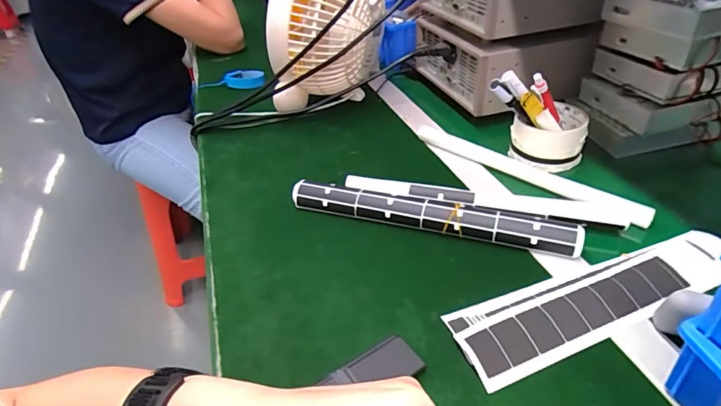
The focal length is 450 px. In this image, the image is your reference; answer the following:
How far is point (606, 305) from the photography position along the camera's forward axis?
14.64 inches

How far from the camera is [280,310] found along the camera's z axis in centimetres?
39.7

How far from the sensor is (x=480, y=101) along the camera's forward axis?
639 mm

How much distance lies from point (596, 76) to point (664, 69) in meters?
0.10

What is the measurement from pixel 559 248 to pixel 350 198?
0.712 feet

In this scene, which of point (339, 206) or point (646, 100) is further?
point (646, 100)

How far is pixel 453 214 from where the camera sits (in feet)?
1.50

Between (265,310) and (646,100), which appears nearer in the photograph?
(265,310)

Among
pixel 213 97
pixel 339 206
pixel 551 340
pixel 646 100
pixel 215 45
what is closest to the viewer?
pixel 551 340

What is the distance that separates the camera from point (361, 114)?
28.41 inches

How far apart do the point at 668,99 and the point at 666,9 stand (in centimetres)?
10.1

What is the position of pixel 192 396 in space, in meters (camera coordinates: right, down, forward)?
(-0.088, 0.101, 0.234)

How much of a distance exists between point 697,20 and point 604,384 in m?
0.39

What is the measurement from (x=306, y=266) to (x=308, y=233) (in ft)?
0.17

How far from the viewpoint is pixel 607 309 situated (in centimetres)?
36.9

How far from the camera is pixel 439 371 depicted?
1.128 feet

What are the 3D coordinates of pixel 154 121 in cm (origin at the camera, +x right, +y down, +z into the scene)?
(-50.2, -20.0, 109.3)

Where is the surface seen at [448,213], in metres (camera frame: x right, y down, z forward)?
(0.090, 0.011, 0.459)

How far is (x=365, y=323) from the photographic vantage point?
0.38 meters

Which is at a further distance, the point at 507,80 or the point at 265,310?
the point at 507,80

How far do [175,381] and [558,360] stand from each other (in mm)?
272

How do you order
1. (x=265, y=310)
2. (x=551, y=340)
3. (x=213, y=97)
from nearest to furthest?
(x=551, y=340)
(x=265, y=310)
(x=213, y=97)

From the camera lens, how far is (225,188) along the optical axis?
560mm
